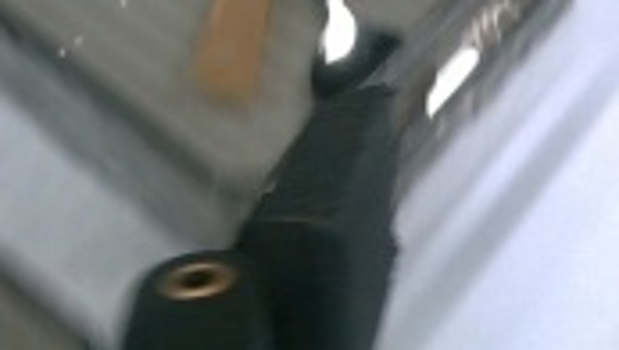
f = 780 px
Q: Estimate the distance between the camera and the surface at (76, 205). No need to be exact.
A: 23 centimeters.
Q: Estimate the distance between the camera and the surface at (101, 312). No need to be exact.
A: 22 centimeters.
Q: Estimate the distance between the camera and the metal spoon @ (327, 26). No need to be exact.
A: 26 centimeters.
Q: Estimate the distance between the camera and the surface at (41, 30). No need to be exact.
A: 26 centimeters.
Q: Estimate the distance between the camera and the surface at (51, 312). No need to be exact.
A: 22 centimeters.
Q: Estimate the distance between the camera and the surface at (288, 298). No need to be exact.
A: 8 centimeters.
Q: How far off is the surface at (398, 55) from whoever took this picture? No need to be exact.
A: 16 centimeters.
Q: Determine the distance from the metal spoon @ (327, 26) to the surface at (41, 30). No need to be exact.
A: 9 centimeters.
